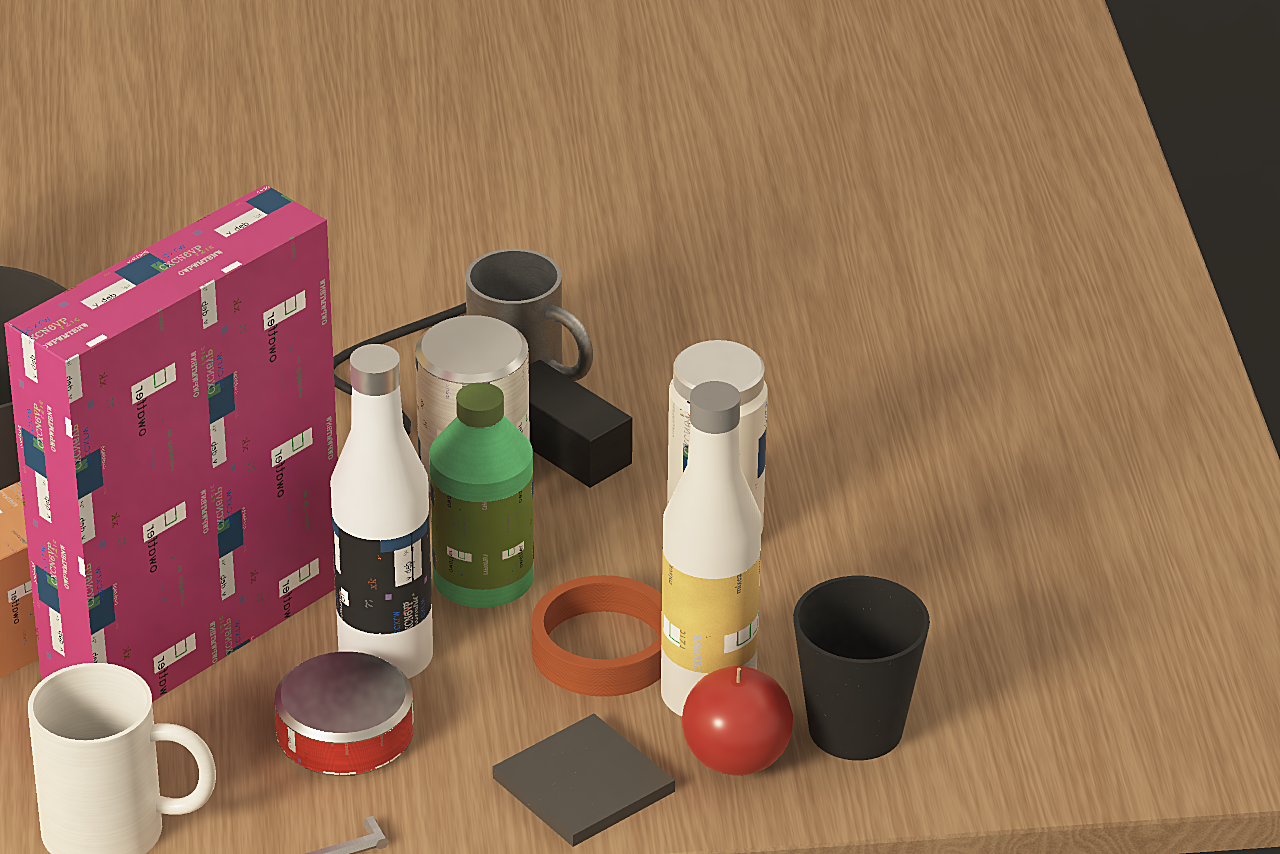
the block seen at (x=576, y=427) width: 0.05 metres
the box seen at (x=180, y=444) camera depth: 2.52 metres
camera range to the cup seen at (x=859, y=662): 2.51 metres
the bottle seen at (x=381, y=523) grasp width: 0.06 metres
length (the block seen at (x=576, y=427)): 0.08 metres
the cup seen at (x=859, y=662) size along longest axis: 0.11 metres
the block seen at (x=576, y=427) depth: 2.78 metres
gripper opening for the cup seen at (x=859, y=662): 0.07 metres
